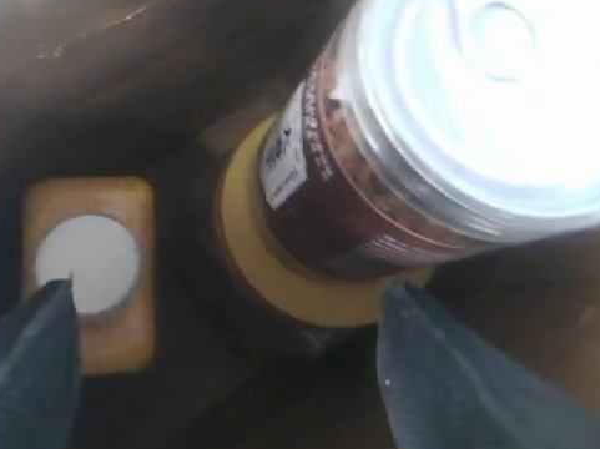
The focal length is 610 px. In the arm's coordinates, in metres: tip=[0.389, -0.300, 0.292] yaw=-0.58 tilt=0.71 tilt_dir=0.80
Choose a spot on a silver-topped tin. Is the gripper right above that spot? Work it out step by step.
Silver-topped tin: at (488, 53)
Going straight down, the gripper lands at: (154, 357)
Gap right in the picture: about 0.053 m
Gap up in the picture: about 0.056 m
Picture right, in the arm's axes = (cos(yaw), sin(yaw)) = (cos(-0.58), sin(-0.58)) = (0.836, -0.548)
Picture up, in the arm's axes = (-sin(yaw), cos(yaw)) = (0.548, 0.836)
Move = gap right * picture right + gap up * picture up = 0.053 * (0.836, -0.548) + 0.056 * (0.548, 0.836) = (0.075, 0.018) m
Goal = tip + move = (0.389, -0.300) + (0.075, 0.018) = (0.464, -0.282) m
Distance to move = sqrt(0.075^2 + 0.018^2) = 0.077 m
Lined up (within 0.02 m)? 0.077 >= 0.02, so no
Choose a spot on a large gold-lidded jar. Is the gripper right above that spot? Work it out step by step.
Large gold-lidded jar: at (251, 251)
Going straight down, the gripper lands at: (154, 357)
Gap right in the picture: about 0.026 m
Gap up in the picture: about 0.034 m
Picture right, in the arm's axes = (cos(yaw), sin(yaw)) = (cos(-0.58), sin(-0.58)) = (0.836, -0.548)
Picture up, in the arm's axes = (-sin(yaw), cos(yaw)) = (0.548, 0.836)
Move = gap right * picture right + gap up * picture up = 0.026 * (0.836, -0.548) + 0.034 * (0.548, 0.836) = (0.040, 0.014) m
Goal = tip + move = (0.389, -0.300) + (0.040, 0.014) = (0.429, -0.286) m
Distance to move = sqrt(0.040^2 + 0.014^2) = 0.042 m
Lined up (within 0.02 m)? 0.042 >= 0.02, so no
